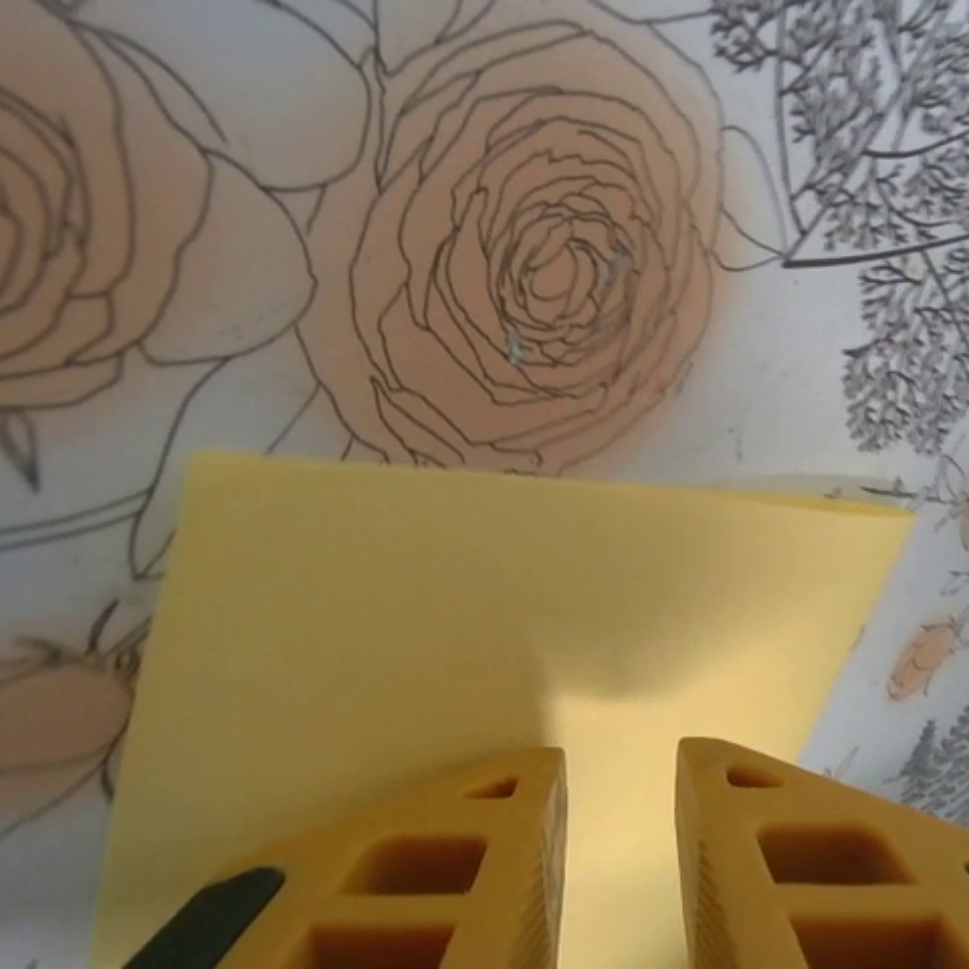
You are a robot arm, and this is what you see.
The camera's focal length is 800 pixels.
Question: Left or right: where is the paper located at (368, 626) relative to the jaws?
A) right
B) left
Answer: B)

